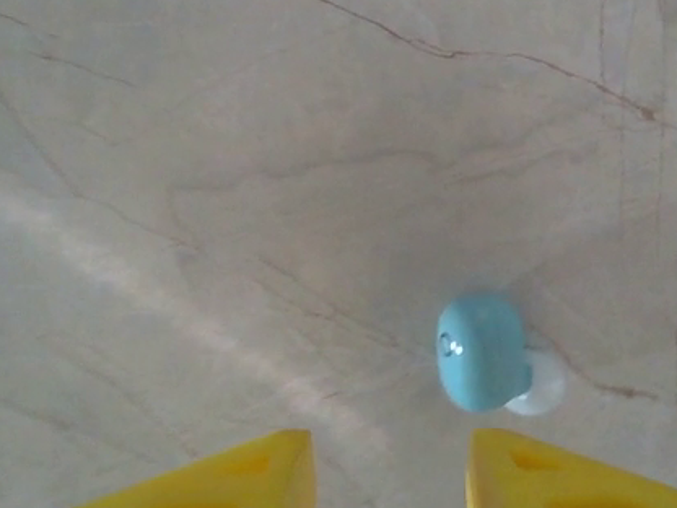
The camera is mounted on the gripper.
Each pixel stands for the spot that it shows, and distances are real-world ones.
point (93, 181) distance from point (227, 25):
39 mm.
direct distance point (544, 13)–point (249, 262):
70 mm.
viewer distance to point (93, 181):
122 mm.
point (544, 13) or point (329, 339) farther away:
Point (329, 339).
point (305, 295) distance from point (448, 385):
32 mm.
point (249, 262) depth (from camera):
124 mm.
